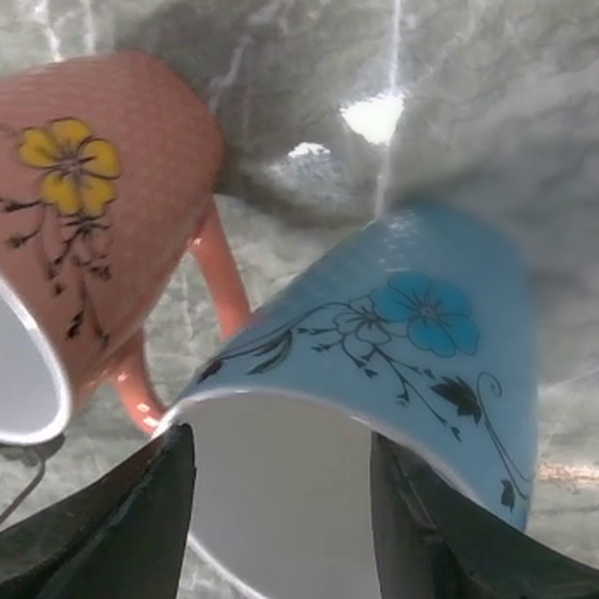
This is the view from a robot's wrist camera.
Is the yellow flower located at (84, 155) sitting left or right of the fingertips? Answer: Left
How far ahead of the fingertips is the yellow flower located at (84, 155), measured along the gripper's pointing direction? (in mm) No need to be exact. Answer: 56 millimeters
